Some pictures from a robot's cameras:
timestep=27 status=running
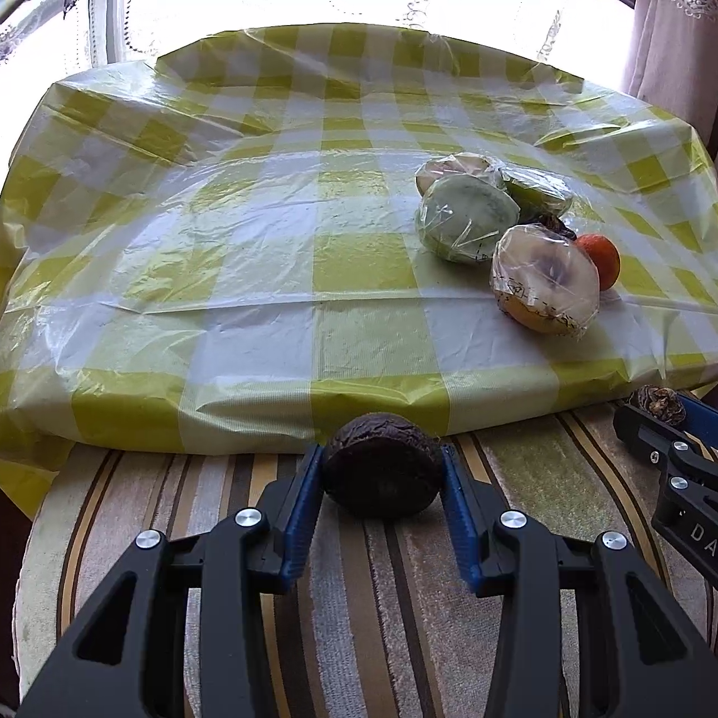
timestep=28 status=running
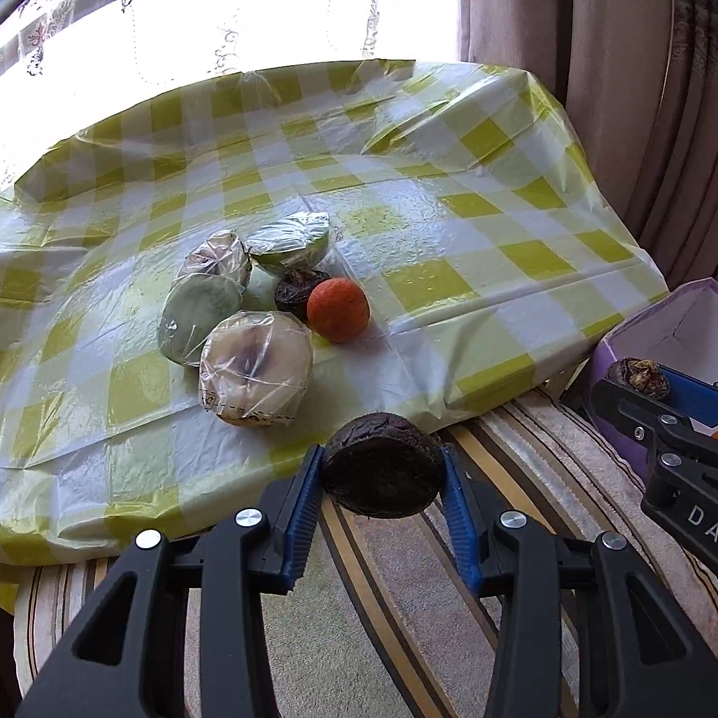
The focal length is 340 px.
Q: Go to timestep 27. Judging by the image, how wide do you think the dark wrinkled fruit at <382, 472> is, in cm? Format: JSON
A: {"estimate_cm": 3.8}
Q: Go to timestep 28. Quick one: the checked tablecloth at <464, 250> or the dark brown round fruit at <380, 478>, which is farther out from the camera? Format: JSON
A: {"estimate": "checked tablecloth"}
